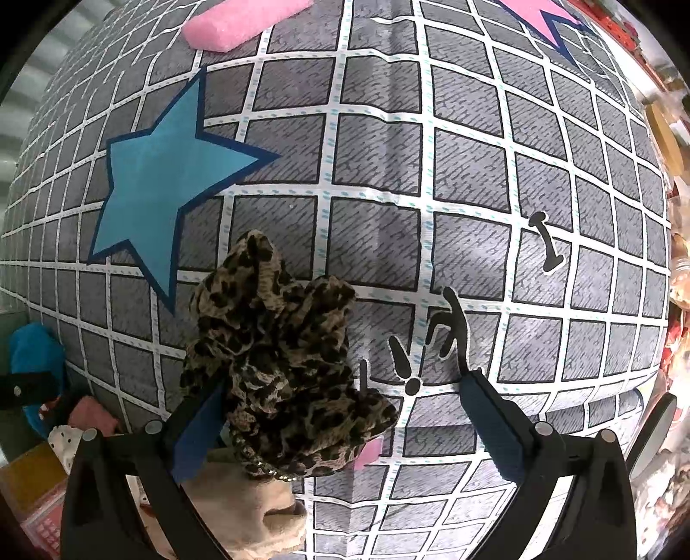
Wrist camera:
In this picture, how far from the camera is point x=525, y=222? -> ~3.9 inches
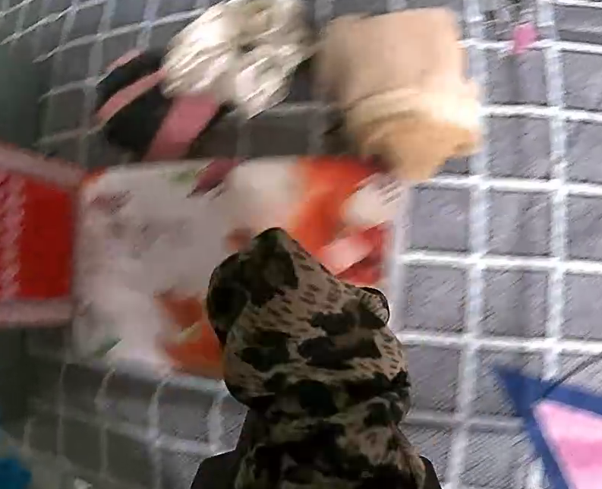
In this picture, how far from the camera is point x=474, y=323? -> ~7.8 inches
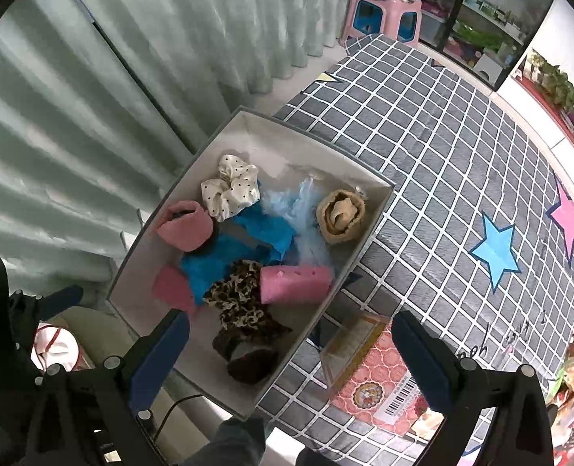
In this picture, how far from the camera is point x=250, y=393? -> ~8.5 inches
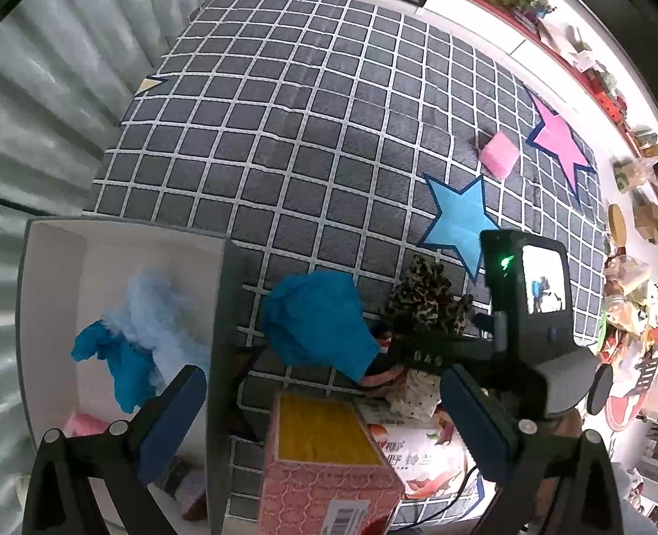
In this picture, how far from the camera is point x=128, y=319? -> ~7.4 inches
